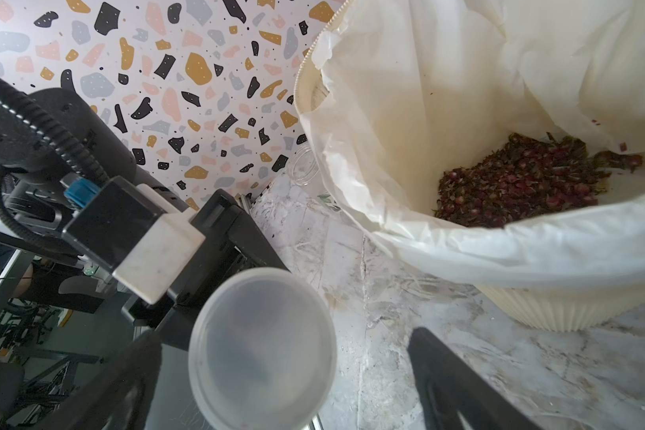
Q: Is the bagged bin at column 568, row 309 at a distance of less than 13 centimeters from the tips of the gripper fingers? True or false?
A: false
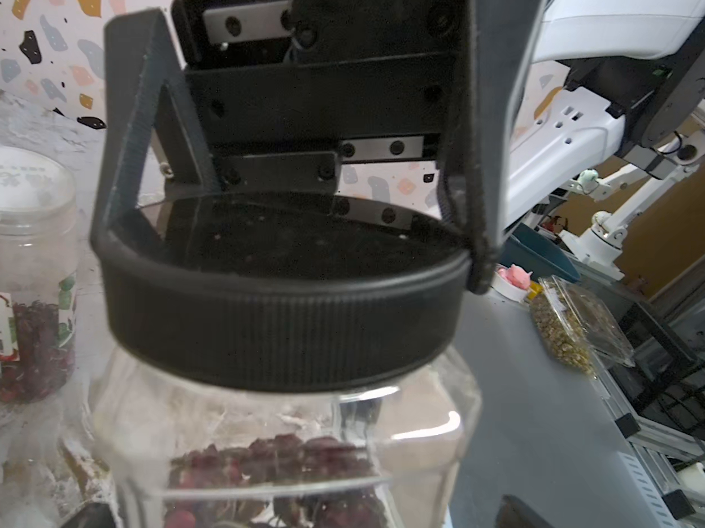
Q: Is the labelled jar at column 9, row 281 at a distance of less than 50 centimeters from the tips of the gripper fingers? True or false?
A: true
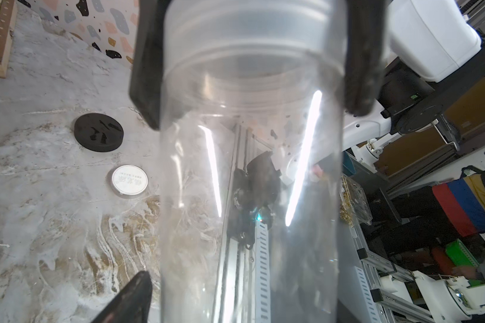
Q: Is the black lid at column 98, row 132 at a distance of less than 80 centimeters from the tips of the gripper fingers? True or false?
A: true
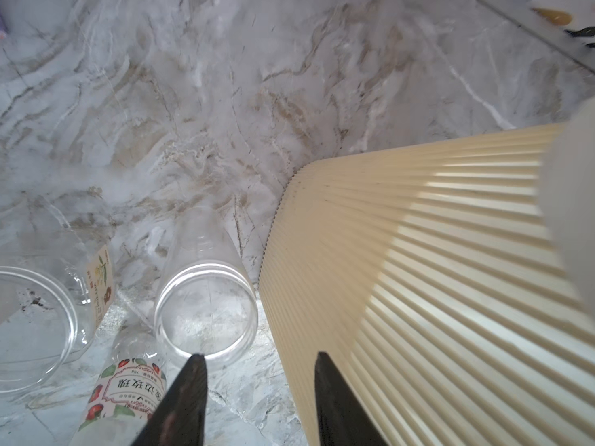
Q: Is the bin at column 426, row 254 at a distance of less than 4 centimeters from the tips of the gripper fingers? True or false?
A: false
